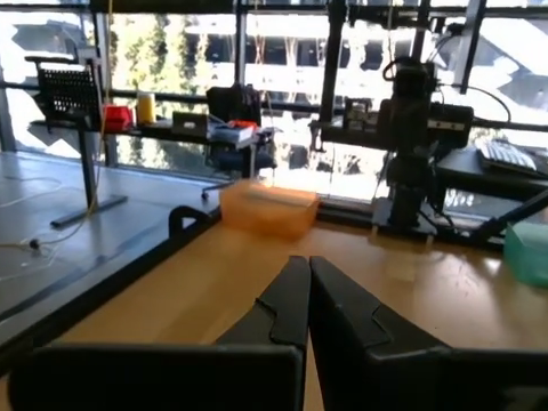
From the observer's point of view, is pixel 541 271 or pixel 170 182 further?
pixel 170 182

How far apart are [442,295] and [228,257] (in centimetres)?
34.2

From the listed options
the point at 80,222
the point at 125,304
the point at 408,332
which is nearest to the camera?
the point at 408,332

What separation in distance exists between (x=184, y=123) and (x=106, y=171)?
244.7 cm

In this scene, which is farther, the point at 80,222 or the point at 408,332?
the point at 80,222

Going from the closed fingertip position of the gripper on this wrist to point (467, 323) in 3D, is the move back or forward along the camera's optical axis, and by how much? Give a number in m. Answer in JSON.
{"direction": "forward", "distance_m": 0.371}

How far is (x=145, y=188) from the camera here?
12.008ft

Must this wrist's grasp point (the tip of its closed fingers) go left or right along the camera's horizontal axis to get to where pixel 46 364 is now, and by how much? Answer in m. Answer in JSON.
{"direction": "left", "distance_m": 0.032}

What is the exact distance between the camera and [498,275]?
62.1 centimetres

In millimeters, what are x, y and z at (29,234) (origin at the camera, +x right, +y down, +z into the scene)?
(-1740, 207, 2598)

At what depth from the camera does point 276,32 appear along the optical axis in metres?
2.97

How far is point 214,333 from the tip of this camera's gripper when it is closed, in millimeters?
360

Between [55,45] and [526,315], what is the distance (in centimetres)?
423.9

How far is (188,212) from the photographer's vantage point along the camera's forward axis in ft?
2.41

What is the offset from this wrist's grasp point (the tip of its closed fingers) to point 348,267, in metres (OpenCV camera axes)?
(0.115, 0.085, 0.512)

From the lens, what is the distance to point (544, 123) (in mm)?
2621

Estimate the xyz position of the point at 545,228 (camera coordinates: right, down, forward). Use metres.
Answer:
(0.508, 0.044, 0.686)

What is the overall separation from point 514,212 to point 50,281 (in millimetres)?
2248

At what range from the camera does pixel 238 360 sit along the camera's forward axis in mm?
35

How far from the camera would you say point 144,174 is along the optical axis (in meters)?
4.01

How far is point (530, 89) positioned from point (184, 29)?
107.08 inches

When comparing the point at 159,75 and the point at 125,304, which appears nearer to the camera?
the point at 125,304

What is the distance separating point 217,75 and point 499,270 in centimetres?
297.2

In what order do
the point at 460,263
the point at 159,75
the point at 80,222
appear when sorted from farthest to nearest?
1. the point at 159,75
2. the point at 80,222
3. the point at 460,263

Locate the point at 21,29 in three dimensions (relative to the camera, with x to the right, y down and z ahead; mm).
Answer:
(-2460, -1714, 3567)

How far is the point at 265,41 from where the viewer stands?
9.905 feet

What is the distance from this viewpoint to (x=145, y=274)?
557mm
